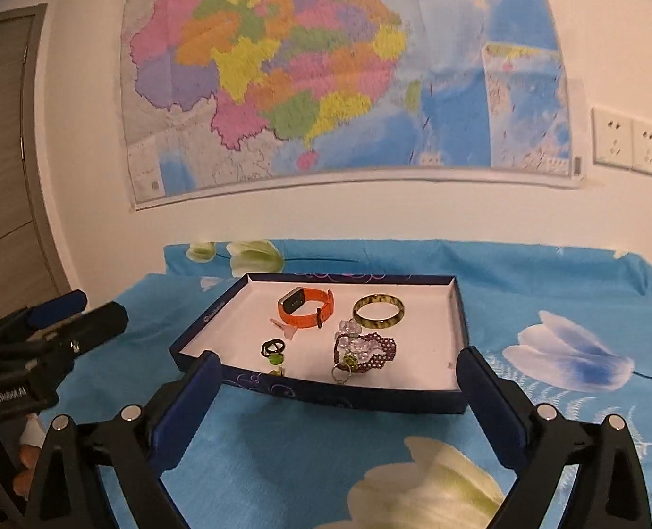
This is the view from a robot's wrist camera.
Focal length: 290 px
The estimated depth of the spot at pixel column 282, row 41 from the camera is 14.0 inches.
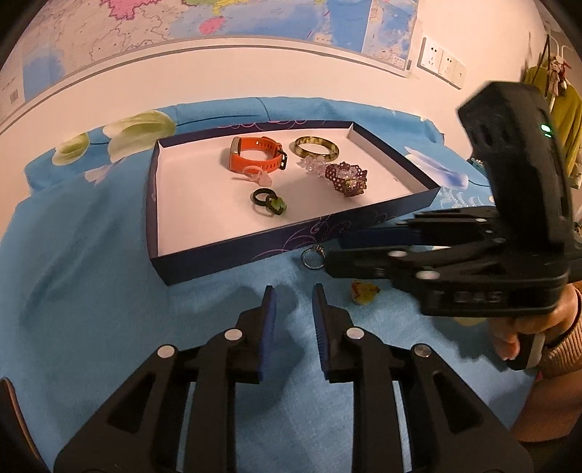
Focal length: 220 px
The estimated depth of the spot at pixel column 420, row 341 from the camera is 5.1 inches.
